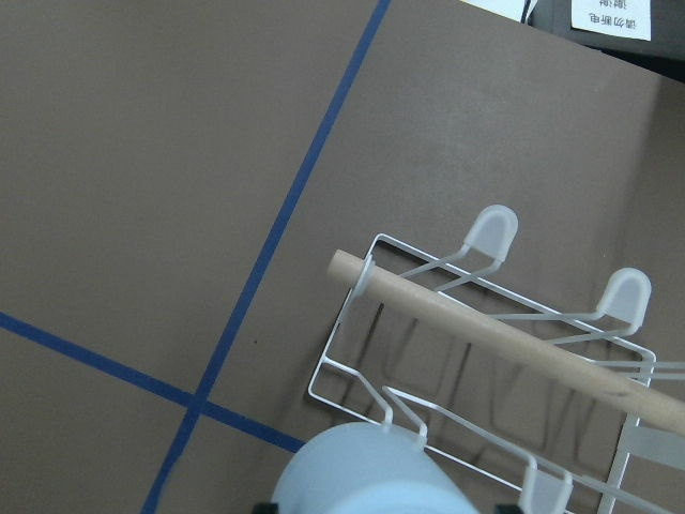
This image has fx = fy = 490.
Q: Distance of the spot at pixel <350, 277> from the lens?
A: 208mm
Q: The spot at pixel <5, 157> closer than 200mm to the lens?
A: no
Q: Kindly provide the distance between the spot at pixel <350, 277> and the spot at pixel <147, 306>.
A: 227mm
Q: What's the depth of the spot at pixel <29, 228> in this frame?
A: 384mm
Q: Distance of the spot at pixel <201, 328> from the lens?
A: 372mm
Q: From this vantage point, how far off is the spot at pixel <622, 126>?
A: 422mm
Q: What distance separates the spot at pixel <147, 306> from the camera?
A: 374mm
